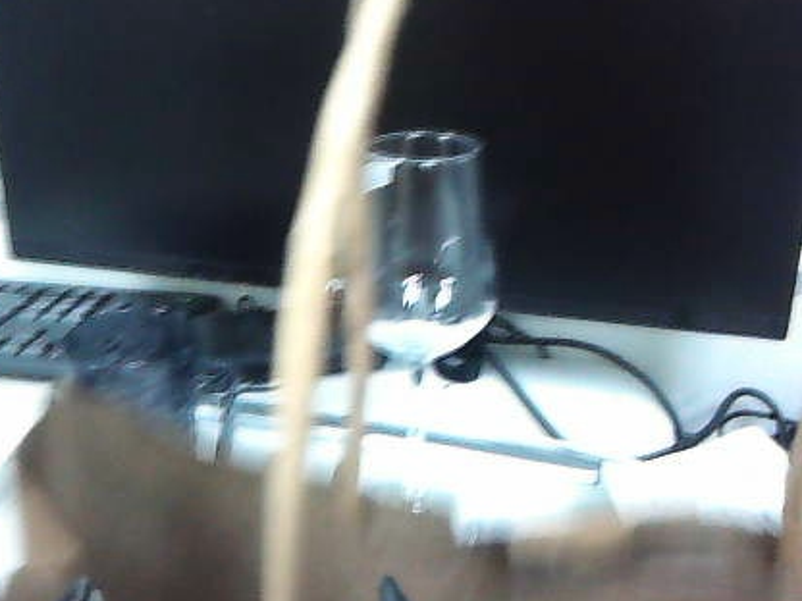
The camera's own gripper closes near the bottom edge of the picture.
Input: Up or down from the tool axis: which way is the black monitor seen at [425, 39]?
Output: down
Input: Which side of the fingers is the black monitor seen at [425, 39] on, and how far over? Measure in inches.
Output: right 2.4 inches
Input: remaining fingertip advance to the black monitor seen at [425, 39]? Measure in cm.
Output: approx. 43.4 centimeters
